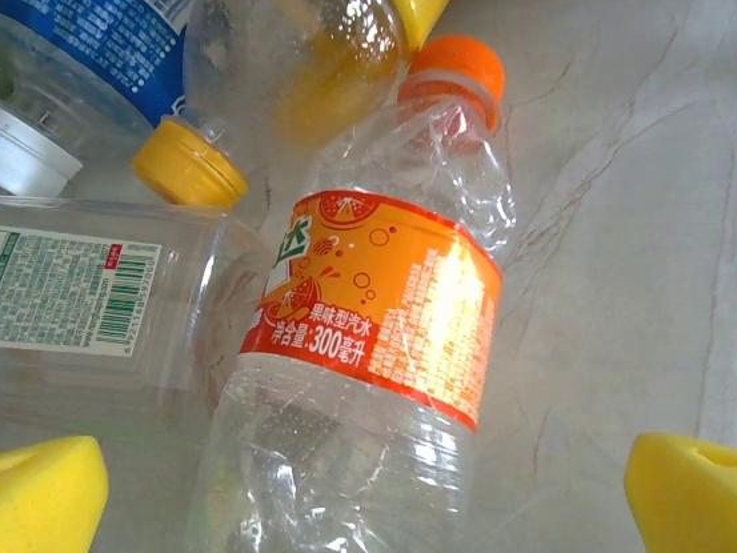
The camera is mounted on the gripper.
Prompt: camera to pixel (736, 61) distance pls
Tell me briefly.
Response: Its depth is about 16.9 centimeters.

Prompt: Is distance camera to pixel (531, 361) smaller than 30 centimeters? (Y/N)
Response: Y

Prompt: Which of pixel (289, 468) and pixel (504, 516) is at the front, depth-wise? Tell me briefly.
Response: That's pixel (289, 468).

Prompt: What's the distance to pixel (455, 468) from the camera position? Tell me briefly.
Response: It's about 10.4 centimeters away.

